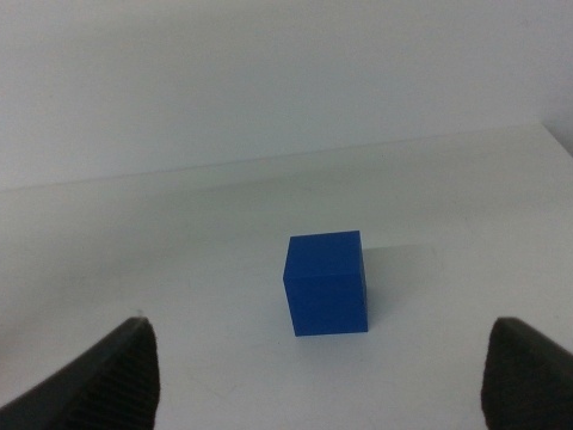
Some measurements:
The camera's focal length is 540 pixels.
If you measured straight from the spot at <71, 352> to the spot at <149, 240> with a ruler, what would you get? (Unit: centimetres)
14.6 centimetres
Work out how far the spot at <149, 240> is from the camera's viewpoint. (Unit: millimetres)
519 millimetres
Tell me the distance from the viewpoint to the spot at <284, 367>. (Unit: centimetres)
35.4 centimetres
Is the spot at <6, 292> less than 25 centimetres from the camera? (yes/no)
No
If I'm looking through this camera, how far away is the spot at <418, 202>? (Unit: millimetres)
505 millimetres
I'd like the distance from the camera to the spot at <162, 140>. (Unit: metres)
0.658 metres
